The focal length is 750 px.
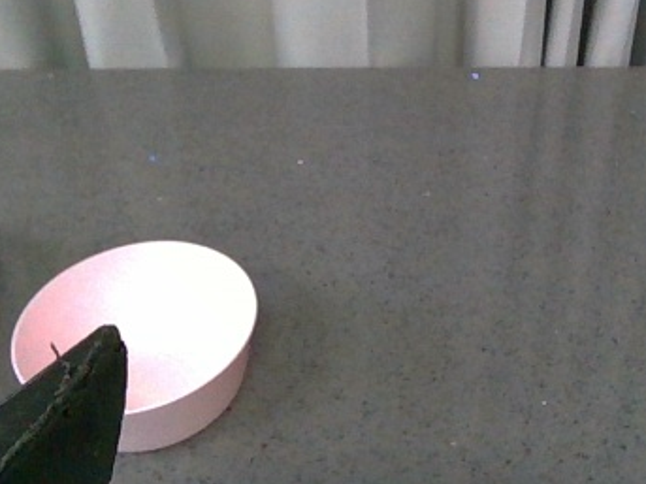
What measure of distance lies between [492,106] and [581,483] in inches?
15.07

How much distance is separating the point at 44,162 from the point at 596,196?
16.75 inches

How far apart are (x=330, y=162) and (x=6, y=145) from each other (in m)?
0.268

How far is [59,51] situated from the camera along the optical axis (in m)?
0.778

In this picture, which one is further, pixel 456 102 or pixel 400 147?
pixel 456 102

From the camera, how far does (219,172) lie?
1.904 ft

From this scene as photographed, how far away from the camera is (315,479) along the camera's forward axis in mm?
360

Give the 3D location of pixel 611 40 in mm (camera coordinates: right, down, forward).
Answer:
(270, -188, 673)

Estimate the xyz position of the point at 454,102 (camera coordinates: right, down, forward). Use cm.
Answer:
(11.9, -12.6, 66.2)

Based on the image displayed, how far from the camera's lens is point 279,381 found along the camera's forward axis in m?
0.409

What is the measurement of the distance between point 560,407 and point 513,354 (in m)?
0.041

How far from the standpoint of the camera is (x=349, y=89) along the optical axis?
0.692 meters

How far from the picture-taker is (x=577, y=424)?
14.82 inches

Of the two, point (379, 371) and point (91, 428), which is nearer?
point (91, 428)

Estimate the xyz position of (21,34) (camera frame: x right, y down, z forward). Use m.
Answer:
(-0.297, -0.205, 0.745)

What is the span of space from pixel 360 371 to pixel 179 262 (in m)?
0.120

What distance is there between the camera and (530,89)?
67.7 centimetres

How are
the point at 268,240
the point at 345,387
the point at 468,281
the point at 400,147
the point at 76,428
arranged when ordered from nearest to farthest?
the point at 76,428 < the point at 345,387 < the point at 468,281 < the point at 268,240 < the point at 400,147

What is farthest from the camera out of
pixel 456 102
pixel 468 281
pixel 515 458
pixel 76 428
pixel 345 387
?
pixel 456 102

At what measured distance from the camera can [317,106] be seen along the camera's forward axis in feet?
2.180

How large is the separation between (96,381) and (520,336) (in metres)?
0.363

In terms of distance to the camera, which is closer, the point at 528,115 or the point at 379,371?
the point at 379,371

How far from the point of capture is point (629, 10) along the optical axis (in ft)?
2.130
